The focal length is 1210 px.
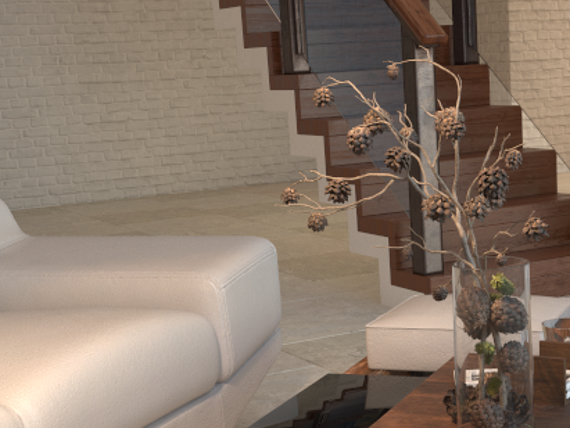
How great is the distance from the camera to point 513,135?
5531 mm

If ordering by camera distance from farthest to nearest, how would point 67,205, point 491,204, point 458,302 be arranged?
1. point 67,205
2. point 491,204
3. point 458,302

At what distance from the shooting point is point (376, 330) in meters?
2.63

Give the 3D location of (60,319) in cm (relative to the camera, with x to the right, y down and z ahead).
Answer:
(-50, 24, 276)

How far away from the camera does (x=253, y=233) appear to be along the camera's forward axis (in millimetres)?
7259

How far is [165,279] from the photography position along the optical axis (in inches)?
119

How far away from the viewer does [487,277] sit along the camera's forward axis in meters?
1.75

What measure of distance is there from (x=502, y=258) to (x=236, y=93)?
8.47 metres

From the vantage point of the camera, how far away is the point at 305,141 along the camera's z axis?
5.33 m

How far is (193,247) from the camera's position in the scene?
3.24 metres

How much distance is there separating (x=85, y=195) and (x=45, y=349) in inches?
283

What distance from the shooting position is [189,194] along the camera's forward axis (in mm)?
9744

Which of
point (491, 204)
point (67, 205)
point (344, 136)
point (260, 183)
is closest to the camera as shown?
point (491, 204)

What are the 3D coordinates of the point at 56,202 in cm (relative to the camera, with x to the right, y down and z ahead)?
(-173, -7, 952)

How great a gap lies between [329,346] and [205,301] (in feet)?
4.25

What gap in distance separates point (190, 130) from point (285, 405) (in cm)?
767

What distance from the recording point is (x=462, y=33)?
575 centimetres

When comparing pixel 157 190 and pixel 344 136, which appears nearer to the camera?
pixel 344 136

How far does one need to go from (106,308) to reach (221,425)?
1.33ft

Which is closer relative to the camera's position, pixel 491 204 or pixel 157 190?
pixel 491 204

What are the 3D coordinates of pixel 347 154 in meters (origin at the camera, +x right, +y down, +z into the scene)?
(0.27, -0.25, 5.17)

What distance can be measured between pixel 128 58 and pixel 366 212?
16.7 ft

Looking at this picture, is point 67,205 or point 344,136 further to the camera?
point 67,205
